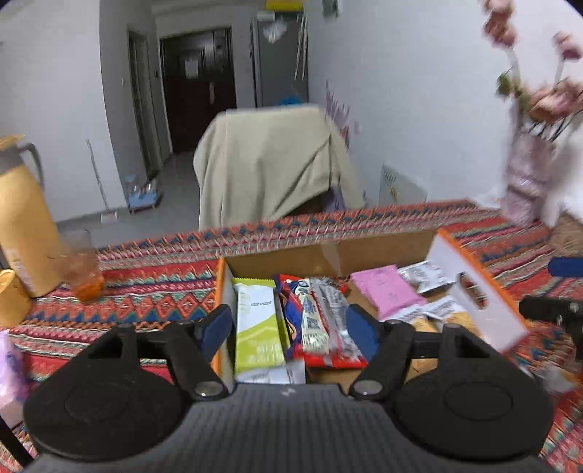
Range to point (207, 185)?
Roughly 0.992 m.
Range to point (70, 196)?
Roughly 2.016 m.
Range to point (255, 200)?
Roughly 1.030 m.
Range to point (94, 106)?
Roughly 1.693 m.
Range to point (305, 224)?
Roughly 0.526 m.
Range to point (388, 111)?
Roughly 1.236 m.
